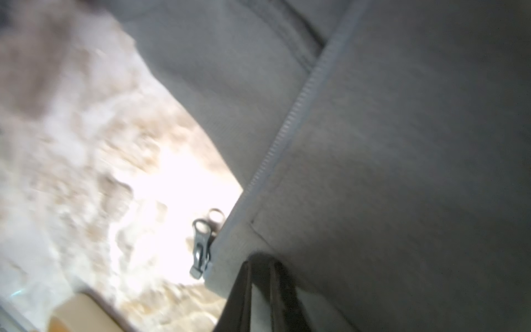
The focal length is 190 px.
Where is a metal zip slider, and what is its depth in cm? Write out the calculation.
Position in the image: (202, 227)
Opposite edges: (199, 278), (202, 219)
Apparent size = √((202 − 199)² + (278 − 219)²) = 59 px
True size ≈ 3.6 cm
Depth = focal length × true size / apparent size = 190 × 3.6 / 59 = 11.6 cm
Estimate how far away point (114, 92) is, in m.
0.12
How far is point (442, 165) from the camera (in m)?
0.07
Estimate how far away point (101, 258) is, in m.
0.14
